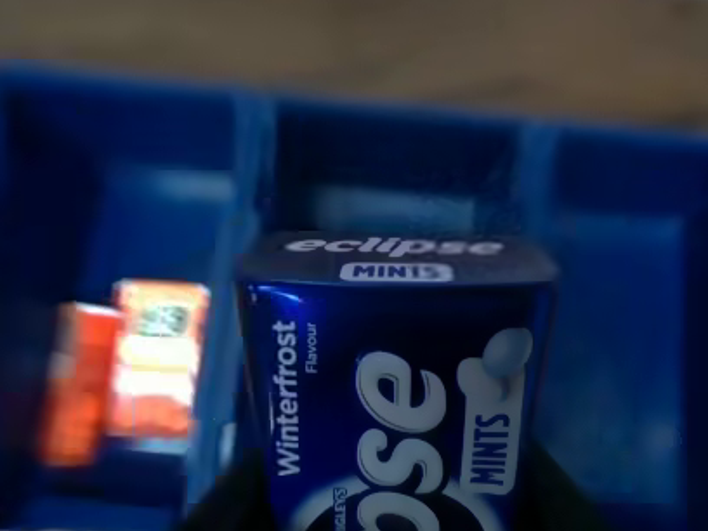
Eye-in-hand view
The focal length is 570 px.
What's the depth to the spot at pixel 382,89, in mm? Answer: roughly 312 millimeters
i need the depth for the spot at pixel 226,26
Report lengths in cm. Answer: roughly 32.3 centimeters
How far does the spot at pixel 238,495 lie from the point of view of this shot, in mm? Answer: roughly 72 millimeters
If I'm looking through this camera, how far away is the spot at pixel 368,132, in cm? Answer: roughly 23.7 centimeters
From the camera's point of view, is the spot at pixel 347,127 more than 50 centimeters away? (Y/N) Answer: N
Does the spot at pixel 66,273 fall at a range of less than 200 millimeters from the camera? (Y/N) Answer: N
